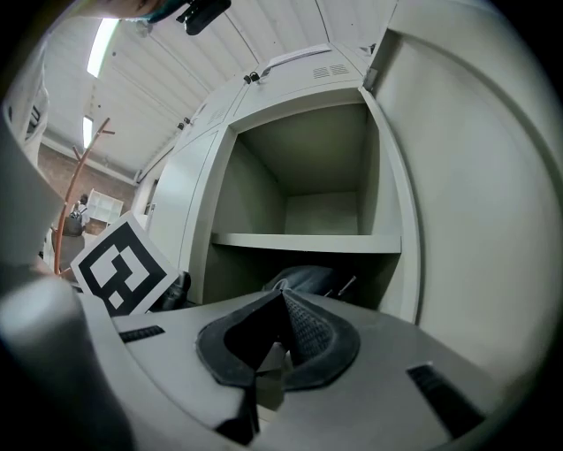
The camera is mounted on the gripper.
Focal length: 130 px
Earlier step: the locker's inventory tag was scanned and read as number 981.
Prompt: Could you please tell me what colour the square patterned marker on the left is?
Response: The square patterned marker is black and white.

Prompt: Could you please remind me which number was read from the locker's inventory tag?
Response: The inventory tag was read as number 981.

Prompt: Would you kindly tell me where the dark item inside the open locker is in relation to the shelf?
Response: The dark item is under the shelf.

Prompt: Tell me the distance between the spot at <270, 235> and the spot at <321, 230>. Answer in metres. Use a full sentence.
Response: Going straight from the spot at <270, 235> to the spot at <321, 230> covers 0.367 meters.

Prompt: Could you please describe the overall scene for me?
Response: The view looks up at a row of pale metal lockers, with one open compartment straight ahead that is divided by a shelf. A gripper with dark fingertips is in the foreground, and a square patterned marker is on the left. Bright strip lights hang from a white ceiling above.

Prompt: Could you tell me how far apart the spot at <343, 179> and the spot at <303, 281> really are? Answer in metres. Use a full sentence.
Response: The estimated distance from the spot at <303, 281> to the spot at <343, 179> is 0.396 meters.

